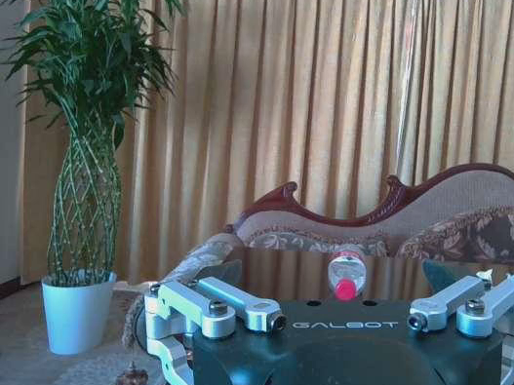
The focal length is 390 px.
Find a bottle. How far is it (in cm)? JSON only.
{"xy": [344, 271], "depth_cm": 64.9}
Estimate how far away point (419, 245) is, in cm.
185.7
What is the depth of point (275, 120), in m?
2.61
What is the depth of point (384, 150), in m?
2.63
